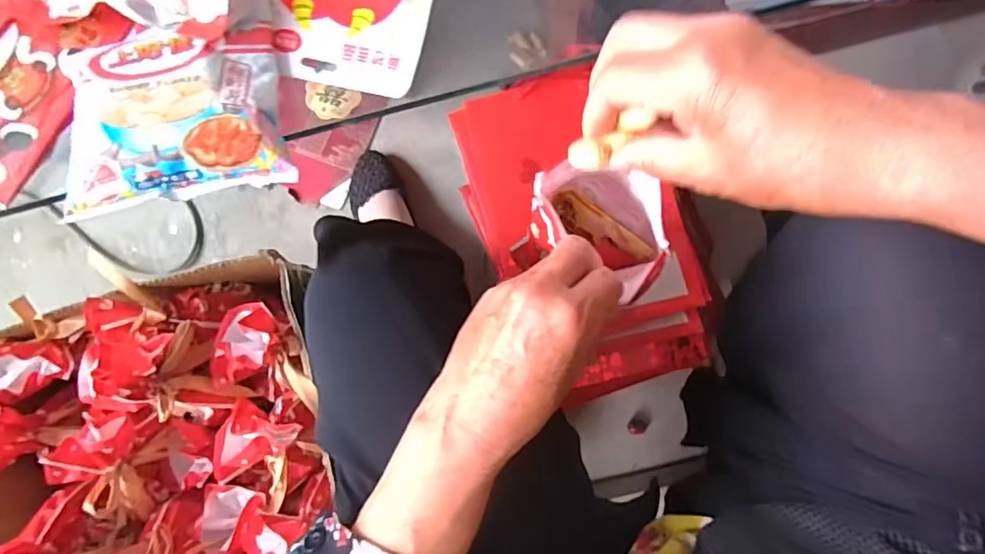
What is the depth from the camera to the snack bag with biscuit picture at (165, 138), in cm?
30.9
